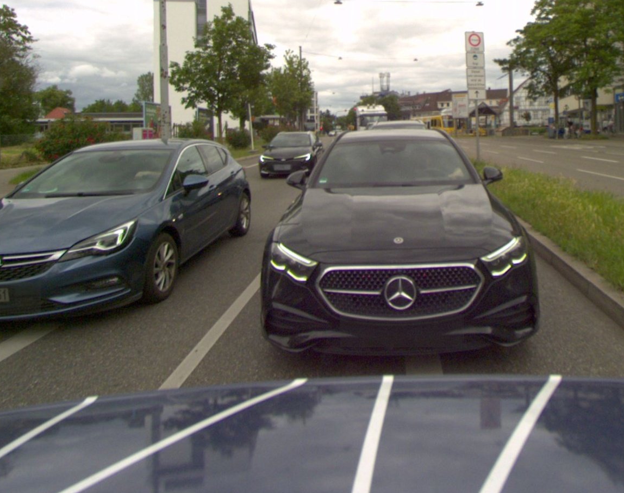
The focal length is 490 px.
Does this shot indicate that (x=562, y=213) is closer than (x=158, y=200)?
No

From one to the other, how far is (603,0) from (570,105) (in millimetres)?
35619

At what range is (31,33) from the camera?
5455 centimetres

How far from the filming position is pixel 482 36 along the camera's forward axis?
1285cm

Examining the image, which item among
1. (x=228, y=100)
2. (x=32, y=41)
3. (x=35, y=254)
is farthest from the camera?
(x=32, y=41)

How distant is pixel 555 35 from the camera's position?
3196 centimetres

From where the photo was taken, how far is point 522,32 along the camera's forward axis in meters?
38.7

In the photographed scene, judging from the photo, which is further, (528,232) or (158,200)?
(528,232)

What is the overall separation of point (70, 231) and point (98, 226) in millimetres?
205

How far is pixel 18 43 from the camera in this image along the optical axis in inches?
2147

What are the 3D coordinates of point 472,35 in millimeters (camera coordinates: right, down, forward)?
(4661, -5991, 12876)

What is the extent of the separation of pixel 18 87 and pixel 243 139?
105 ft

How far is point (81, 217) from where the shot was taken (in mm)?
4828

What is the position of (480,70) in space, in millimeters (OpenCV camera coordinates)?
(4877, -4941, 12997)

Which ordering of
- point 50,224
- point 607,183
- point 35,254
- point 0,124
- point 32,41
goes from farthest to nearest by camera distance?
1. point 32,41
2. point 0,124
3. point 607,183
4. point 50,224
5. point 35,254

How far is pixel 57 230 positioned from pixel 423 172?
10.9 ft

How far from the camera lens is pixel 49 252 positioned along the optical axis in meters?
4.26

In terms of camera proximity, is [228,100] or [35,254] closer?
[35,254]

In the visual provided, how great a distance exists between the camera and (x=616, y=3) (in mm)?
30339

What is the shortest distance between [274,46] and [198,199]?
2598 cm

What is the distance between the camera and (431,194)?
5.08m

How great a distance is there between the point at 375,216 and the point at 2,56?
57.4 metres

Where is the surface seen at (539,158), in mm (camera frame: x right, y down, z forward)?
(10365, -3823, 20869)
